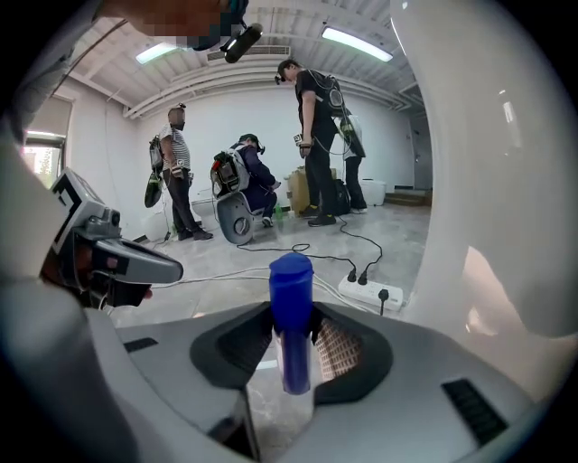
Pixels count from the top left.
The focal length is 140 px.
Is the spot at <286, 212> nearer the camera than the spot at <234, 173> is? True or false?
false
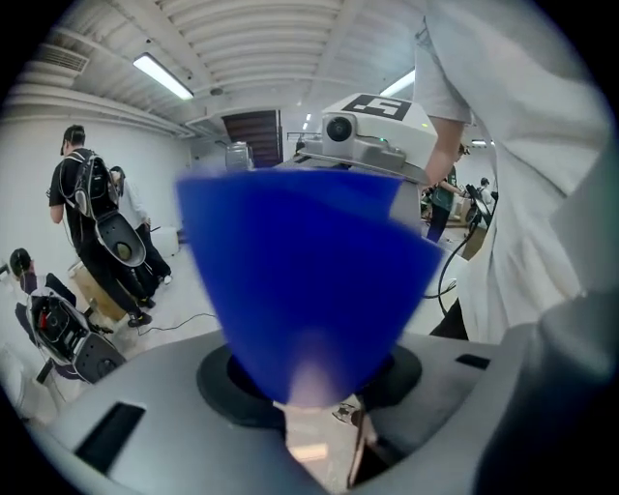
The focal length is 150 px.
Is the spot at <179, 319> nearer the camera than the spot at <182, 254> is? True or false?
true
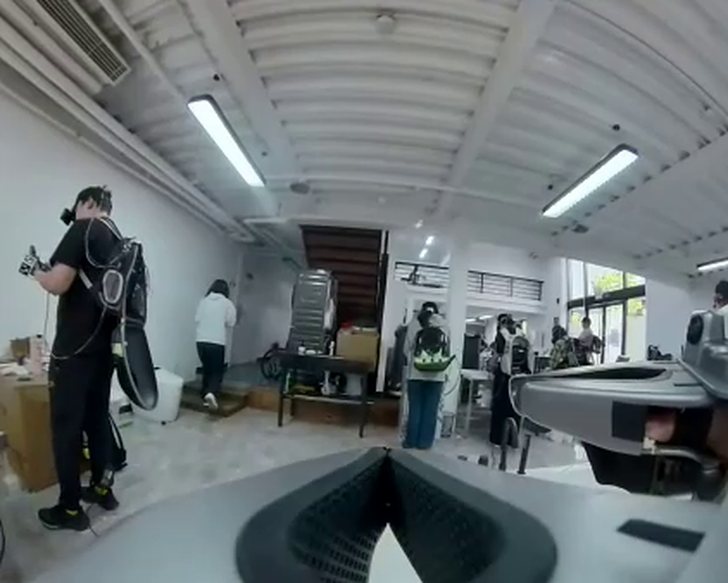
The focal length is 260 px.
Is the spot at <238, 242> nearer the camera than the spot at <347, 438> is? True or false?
false
